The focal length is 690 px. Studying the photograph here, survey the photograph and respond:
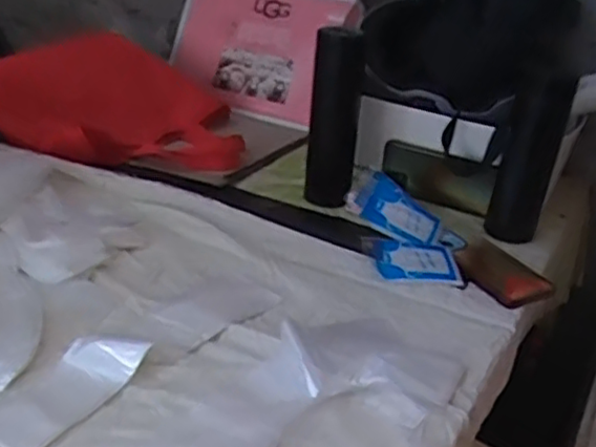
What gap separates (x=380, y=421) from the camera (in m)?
0.557

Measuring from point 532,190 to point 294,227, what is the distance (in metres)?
0.308

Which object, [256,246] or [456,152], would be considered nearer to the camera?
[256,246]

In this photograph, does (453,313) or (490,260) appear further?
(490,260)

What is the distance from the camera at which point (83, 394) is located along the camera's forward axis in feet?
1.837

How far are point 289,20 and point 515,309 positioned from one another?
603mm

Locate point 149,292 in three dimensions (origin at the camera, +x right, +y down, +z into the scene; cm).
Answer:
(-14.8, 6.9, 69.5)

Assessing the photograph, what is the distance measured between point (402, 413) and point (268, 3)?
0.757 m

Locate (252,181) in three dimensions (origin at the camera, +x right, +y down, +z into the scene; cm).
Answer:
(-6.0, -5.6, 91.5)

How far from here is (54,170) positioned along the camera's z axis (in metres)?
0.869

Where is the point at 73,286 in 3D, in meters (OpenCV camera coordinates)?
(-0.221, 0.063, 0.686)

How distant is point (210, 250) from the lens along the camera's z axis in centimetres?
76.3

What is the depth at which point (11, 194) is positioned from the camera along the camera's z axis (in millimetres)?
770

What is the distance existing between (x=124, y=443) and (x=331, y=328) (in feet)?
0.709

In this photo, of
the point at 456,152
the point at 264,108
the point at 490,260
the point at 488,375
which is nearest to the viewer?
the point at 488,375

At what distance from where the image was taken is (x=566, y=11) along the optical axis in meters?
0.763

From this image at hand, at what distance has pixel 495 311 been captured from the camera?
703 mm

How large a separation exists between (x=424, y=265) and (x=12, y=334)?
41.3 centimetres

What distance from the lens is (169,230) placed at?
788mm

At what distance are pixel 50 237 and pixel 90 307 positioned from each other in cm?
11.2

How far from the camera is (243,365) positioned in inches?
23.87

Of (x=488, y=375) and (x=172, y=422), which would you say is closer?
(x=172, y=422)

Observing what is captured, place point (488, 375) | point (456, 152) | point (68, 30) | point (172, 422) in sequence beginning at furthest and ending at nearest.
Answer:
1. point (68, 30)
2. point (456, 152)
3. point (488, 375)
4. point (172, 422)
